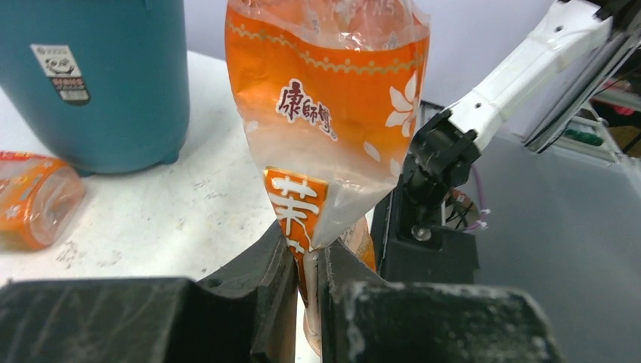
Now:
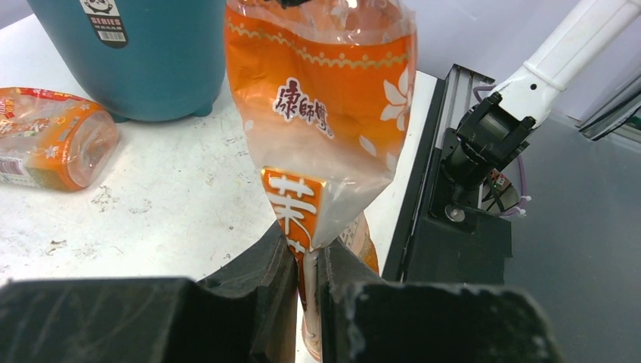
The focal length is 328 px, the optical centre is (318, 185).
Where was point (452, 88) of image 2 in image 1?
hidden
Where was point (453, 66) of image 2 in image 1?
hidden
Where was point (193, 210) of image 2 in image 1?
[164, 257]
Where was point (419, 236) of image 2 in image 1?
[389, 258]
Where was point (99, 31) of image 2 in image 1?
[61, 91]
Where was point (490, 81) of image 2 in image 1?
[440, 108]
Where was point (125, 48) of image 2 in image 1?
[88, 104]
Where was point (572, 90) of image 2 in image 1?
[512, 110]
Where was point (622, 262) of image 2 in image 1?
[579, 262]
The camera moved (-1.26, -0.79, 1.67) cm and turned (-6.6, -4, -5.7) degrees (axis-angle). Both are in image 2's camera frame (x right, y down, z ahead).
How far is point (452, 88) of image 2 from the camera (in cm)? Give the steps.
Same point in image 1: hidden, so can't triangulate
Depth by eye ≈ 65.4 cm
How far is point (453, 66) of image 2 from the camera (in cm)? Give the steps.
Same point in image 1: hidden, so can't triangulate
Depth by eye ≈ 69.6 cm
